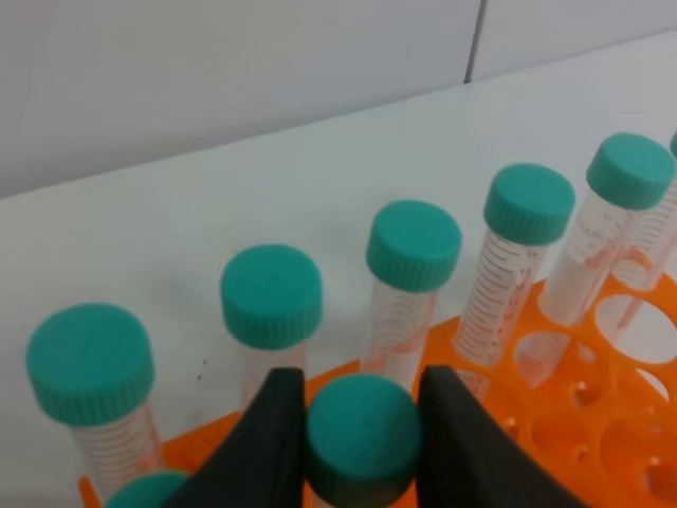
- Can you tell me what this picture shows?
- A dark gripper is positioned around a green-capped tube, with more clear tubes with green caps standing in an orange rack on a white surface.
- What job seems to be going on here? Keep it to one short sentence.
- A gripper seems to be picking up or placing a capped tube in a holder.
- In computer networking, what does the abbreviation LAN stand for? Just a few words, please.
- Local area network
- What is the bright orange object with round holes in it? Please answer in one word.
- Rack
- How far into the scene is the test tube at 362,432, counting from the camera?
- 4in
